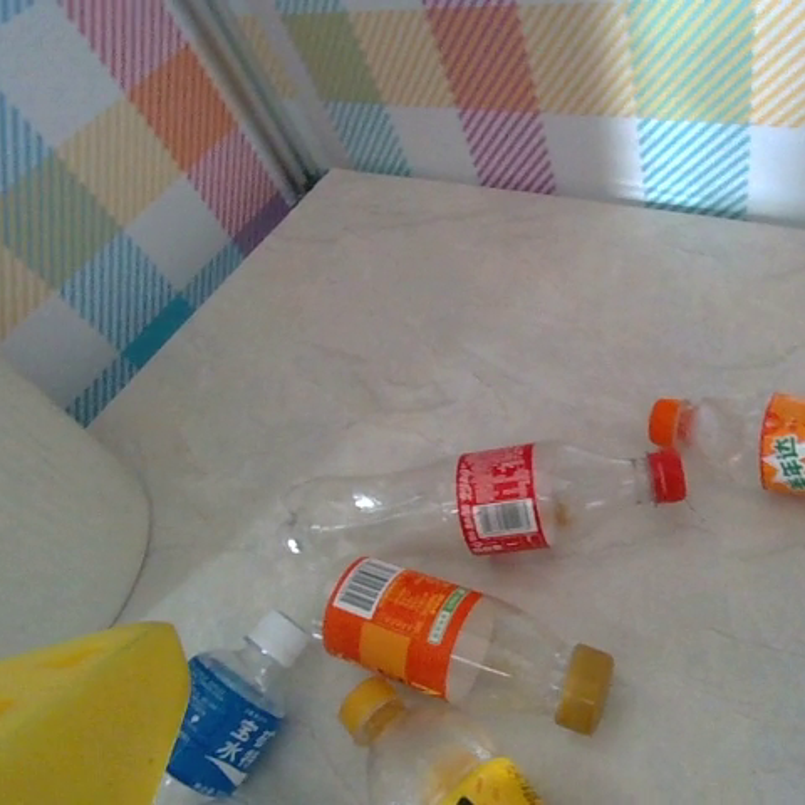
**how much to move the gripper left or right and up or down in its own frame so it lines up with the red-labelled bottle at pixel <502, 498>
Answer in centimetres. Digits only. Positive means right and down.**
[-0.3, 13.5]

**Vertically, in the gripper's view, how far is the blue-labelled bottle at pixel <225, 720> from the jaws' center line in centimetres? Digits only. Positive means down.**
22.0

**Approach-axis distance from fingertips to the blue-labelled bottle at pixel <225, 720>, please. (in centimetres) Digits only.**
16.0

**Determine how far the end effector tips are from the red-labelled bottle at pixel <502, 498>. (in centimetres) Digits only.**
27.2

